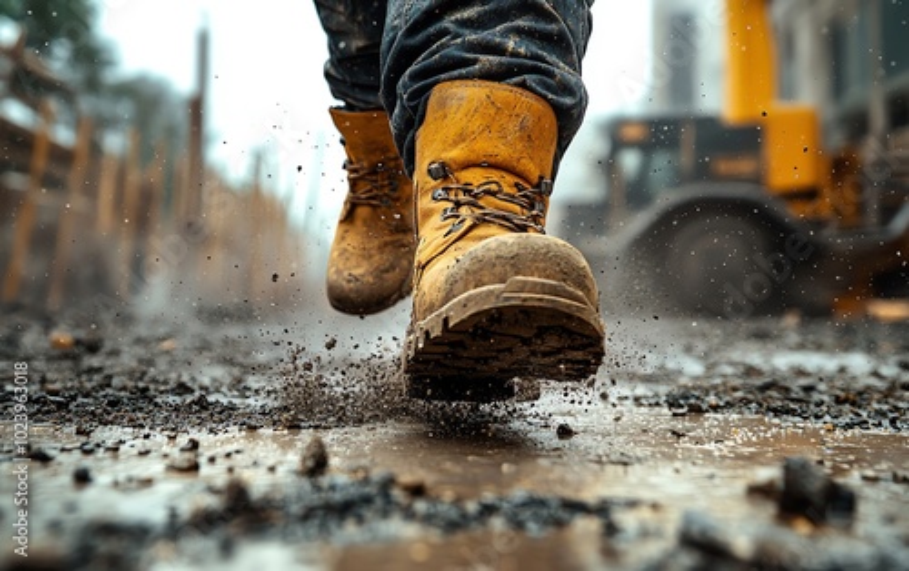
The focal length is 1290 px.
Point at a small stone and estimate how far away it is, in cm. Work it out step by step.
Position in the image: (815, 495)
Endpoints: (784, 475), (851, 519)
Size in the image = √((851 − 784)² + (519 − 475)²) = 80 px
Actual size ≈ 3.9 cm
Distance = focal length × actual size ÷ size in the image = 1290 × 3.9 ÷ 80 = 62.9 cm
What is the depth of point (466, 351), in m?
0.780
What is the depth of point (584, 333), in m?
0.757
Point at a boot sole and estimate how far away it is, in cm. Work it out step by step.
Position in the image: (502, 342)
Endpoints: (404, 364), (600, 320)
Size in the image = √((600 − 404)² + (364 − 320)²) = 201 px
Actual size ≈ 12.0 cm
Distance = focal length × actual size ÷ size in the image = 1290 × 12.0 ÷ 201 = 77.0 cm
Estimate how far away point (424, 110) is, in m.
0.870
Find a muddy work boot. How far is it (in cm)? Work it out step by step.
Position in the image: (491, 253)
Endpoints: (480, 82), (506, 395)
Size in the image = √((506 − 480)² + (395 − 82)²) = 314 px
Actual size ≈ 19.6 cm
Distance = focal length × actual size ÷ size in the image = 1290 × 19.6 ÷ 314 = 80.5 cm
